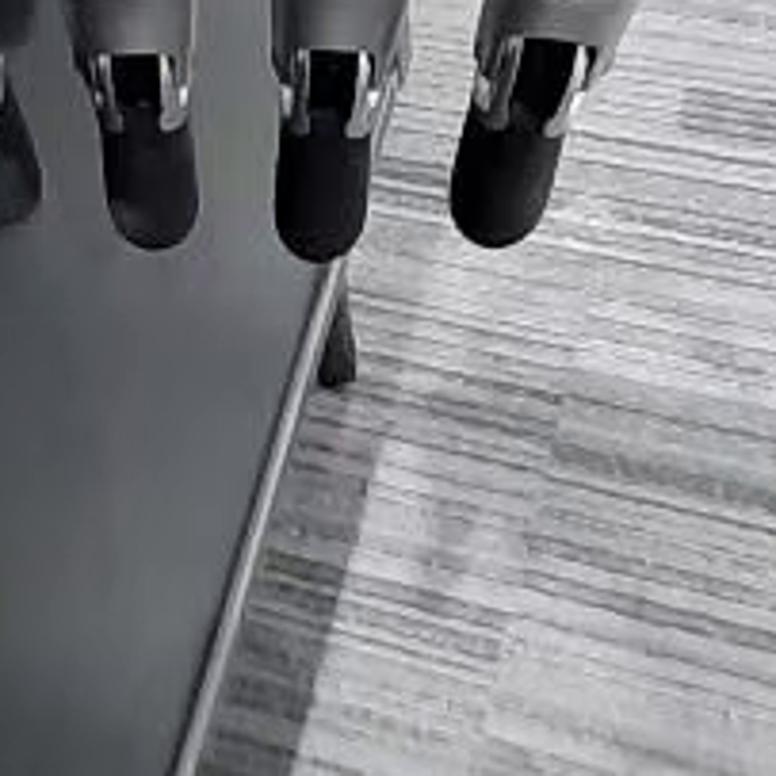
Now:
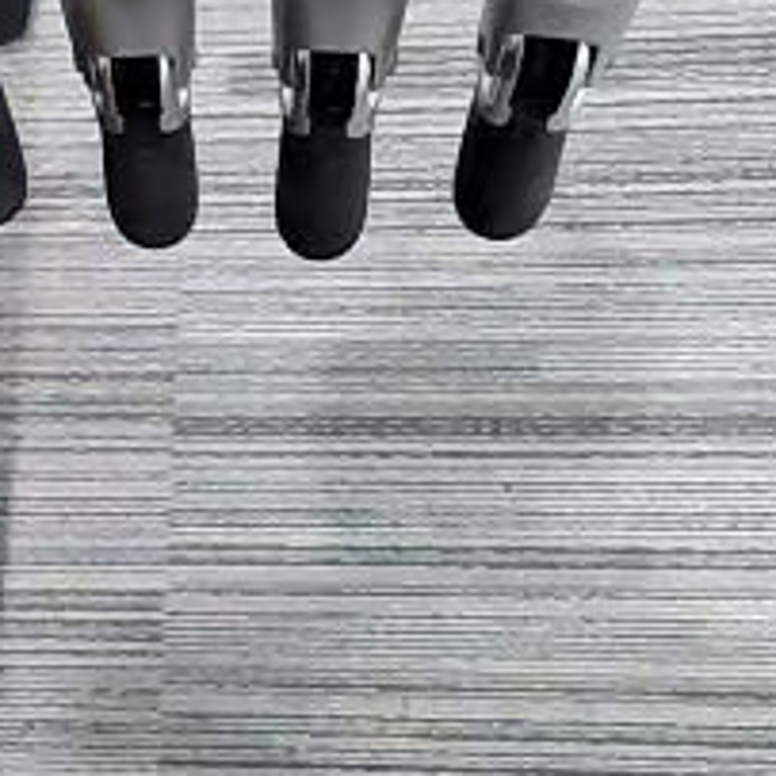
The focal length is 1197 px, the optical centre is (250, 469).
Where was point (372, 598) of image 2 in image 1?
[736, 680]
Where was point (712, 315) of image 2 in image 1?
out of view
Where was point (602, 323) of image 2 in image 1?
out of view
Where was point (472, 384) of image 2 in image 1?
out of view
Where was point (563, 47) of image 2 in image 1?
on the gripper
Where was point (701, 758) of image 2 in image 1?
out of view
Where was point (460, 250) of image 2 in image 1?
out of view
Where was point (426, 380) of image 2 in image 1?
out of view
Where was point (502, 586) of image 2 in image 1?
out of view
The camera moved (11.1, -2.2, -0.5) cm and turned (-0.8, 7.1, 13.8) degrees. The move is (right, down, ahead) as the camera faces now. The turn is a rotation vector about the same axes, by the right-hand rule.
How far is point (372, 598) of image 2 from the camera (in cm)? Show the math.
In image 1: (736, 680)
Lens distortion: small
With the camera's turn undone = (736, 680) rotated by (0.8, -7.1, -13.8) degrees = (603, 555)
Shift in x = 603 − 372 = 231 px
Pixels from centre = 603 − 250 = 353 px
Depth = (focal length × move right − pixels from centre × move ahead) ÷ shift = (1197 × 11.1 − 353 × (-0.5)) ÷ 231 = (13286.7 − (-176.5)) ÷ 231 = 13463.2 ÷ 231 = 58.3 cm
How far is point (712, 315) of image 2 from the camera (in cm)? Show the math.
In image 1: out of view, so can't triangulate
Estimated depth ≈ 60.2 cm
